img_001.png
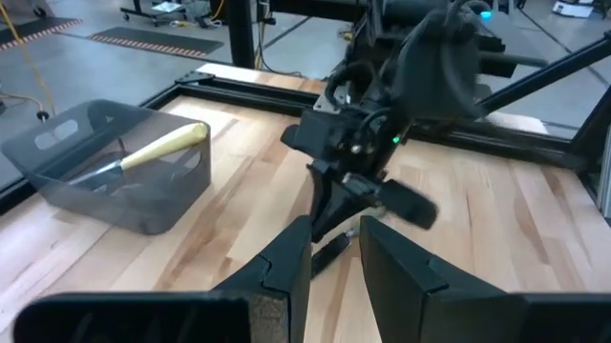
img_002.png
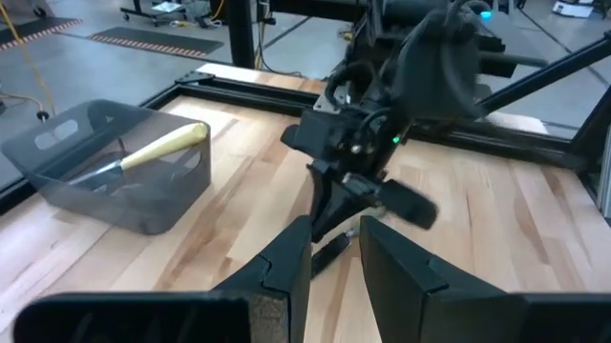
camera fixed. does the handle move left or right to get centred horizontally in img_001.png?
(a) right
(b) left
a
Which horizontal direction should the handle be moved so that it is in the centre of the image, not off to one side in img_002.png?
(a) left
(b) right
b
